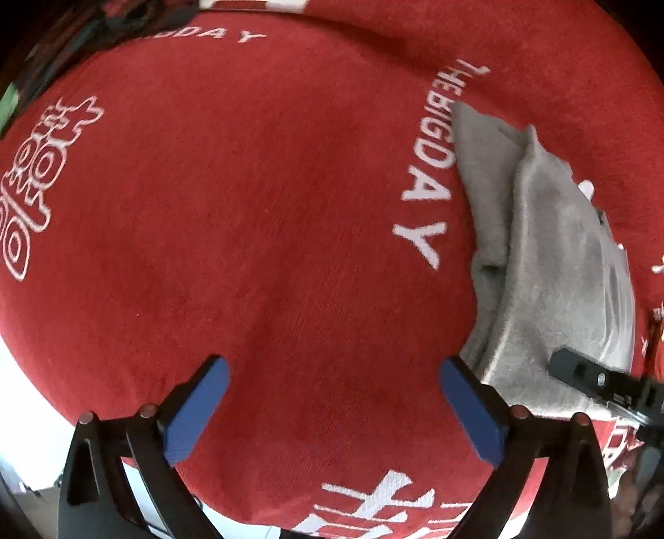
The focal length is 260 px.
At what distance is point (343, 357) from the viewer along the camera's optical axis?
147mm

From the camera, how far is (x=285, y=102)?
0.15m

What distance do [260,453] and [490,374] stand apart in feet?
0.50

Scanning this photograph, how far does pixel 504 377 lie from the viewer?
132 mm

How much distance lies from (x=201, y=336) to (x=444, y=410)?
0.522 ft

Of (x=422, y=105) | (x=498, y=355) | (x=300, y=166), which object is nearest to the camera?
(x=498, y=355)

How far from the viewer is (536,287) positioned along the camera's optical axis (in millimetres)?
141

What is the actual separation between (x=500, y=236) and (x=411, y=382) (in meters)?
0.12

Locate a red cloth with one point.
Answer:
(257,214)

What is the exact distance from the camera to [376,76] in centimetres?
18.2

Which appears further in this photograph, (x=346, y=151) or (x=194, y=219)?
(x=346, y=151)

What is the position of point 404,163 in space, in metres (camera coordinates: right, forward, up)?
(0.053, 0.172, 0.090)

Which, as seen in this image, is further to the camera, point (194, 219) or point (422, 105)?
point (422, 105)

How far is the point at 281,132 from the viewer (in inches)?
6.00

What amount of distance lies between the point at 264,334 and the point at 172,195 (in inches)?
4.12

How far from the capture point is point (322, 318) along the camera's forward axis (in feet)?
0.49

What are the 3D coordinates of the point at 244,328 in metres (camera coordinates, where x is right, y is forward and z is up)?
(-0.051, 0.140, -0.026)

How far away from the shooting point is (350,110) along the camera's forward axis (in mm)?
169
